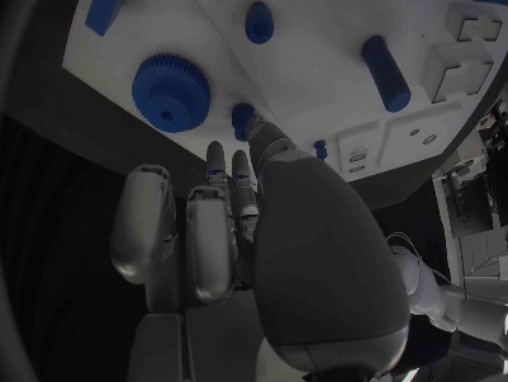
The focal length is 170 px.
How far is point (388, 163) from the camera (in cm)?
25.6
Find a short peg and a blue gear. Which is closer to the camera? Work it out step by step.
Short peg: at (259, 19), depth ~ 6.0 cm
Blue gear: at (166, 92), depth ~ 9.3 cm
Compare the depths: 6.0 < 9.3
Answer: short peg
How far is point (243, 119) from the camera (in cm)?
13.5
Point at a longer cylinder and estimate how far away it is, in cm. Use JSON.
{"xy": [384, 71], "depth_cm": 7.3}
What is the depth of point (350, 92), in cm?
11.6
